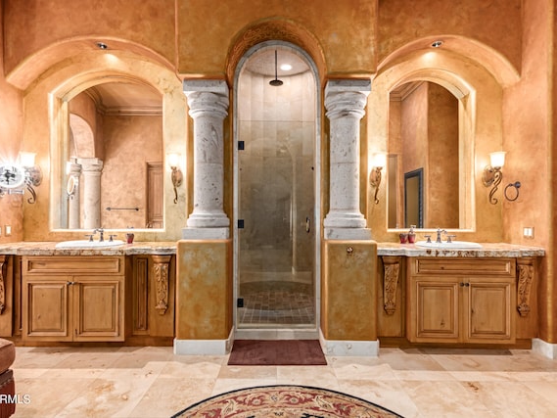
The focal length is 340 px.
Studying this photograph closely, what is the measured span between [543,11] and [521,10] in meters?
0.35

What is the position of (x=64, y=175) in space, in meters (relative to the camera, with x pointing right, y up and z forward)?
(-2.55, 0.40, 4.02)

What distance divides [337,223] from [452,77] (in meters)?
2.33

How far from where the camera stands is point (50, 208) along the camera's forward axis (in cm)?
390

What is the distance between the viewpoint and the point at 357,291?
321 centimetres

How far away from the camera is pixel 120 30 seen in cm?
348

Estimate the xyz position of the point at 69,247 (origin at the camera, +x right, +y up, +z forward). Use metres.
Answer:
(-2.04, -0.37, 3.29)

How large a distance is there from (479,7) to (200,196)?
11.4 feet

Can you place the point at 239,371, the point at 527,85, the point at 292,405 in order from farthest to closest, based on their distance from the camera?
the point at 527,85 > the point at 239,371 > the point at 292,405

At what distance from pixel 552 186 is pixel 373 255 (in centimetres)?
179

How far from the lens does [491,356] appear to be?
323 cm

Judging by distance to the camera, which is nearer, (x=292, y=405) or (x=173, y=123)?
(x=292, y=405)

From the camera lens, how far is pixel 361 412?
2275mm

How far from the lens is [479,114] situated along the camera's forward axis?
153 inches

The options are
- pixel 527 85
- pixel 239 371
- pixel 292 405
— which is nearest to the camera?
pixel 292 405

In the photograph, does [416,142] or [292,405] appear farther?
[416,142]

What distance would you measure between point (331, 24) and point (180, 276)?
2776 mm

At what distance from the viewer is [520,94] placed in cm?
360

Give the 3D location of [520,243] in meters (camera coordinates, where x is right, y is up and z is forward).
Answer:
(2.52, -0.36, 3.57)

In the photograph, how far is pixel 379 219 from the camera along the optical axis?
12.5 feet

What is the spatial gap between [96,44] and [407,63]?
3.43 m

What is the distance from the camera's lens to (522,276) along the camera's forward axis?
328 centimetres

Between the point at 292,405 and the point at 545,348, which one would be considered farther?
the point at 545,348
